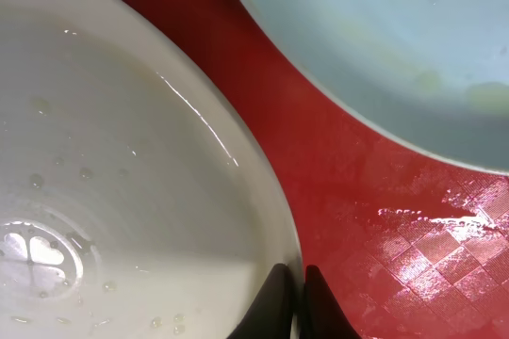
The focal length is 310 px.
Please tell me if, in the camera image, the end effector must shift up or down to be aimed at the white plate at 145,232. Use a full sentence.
To point right at the white plate at 145,232, the image-frame shift for the gripper is up.
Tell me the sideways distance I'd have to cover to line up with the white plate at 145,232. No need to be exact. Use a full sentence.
The horizontal offset in the image from the tool tip to the white plate at 145,232 is 2 inches left.
